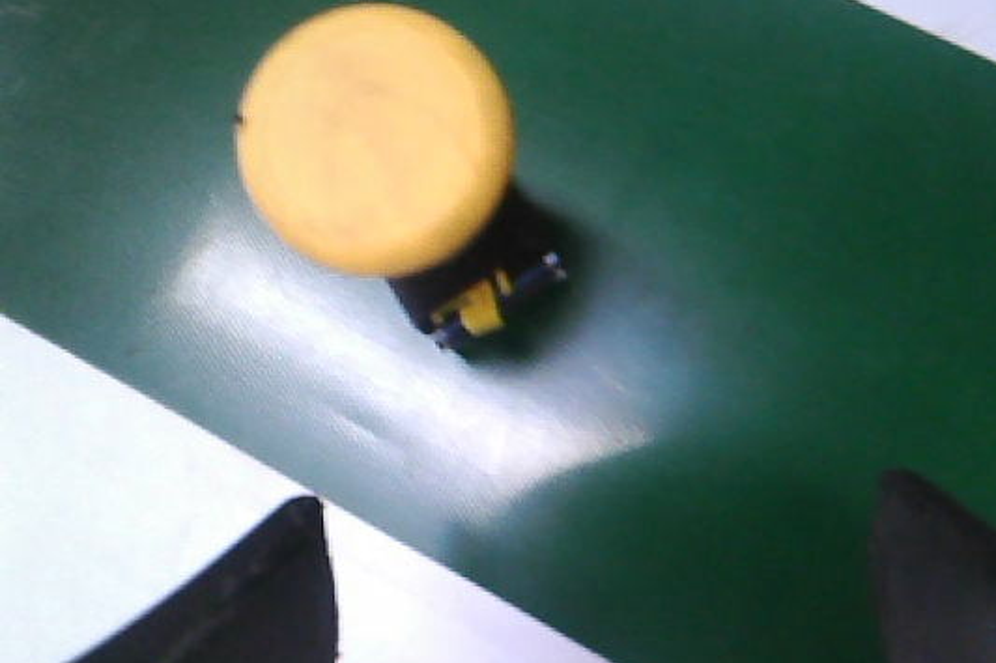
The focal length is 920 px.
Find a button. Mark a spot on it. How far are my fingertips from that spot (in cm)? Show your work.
Where the fingertips would meet: pixel (615, 557), depth ≈ 11.7 cm
Button: pixel (376, 137), depth ≈ 11.3 cm
Forward = object depth - fingertip depth = 11.3 - 11.7 = -0.4 cm
Right of the fingertips ≈ -2.9 cm
Down from the fingertips ≈ -5.2 cm
Distance = √(forward² + right² + down²) = √((-0.4)² + (-2.9)² + (-5.2)²) = 6.0 cm
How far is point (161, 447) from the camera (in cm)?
26.2
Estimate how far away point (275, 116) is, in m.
0.115
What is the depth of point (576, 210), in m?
0.198
